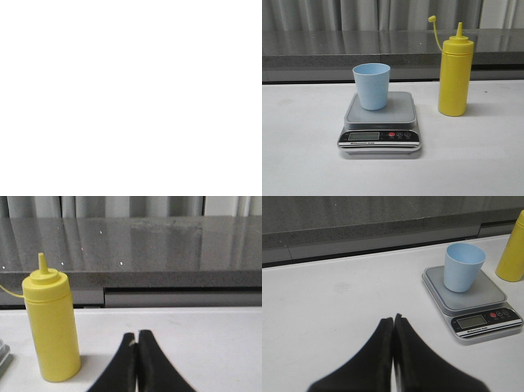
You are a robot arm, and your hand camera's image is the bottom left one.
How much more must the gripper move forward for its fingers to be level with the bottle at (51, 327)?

about 0.235 metres

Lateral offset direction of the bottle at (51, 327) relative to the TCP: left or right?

left

